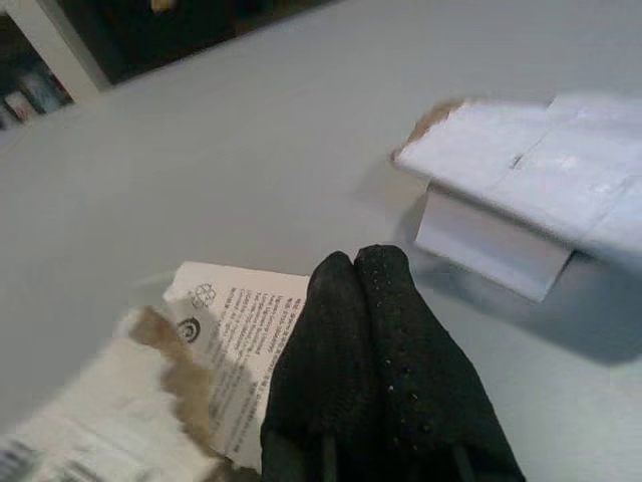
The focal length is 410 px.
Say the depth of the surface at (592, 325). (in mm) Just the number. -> 110
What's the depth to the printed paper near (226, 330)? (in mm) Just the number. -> 119
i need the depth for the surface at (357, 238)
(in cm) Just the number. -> 15.7
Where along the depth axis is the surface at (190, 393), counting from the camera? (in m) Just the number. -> 0.103
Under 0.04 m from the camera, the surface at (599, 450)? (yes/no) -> No.
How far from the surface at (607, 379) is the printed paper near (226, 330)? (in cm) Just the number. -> 10.0
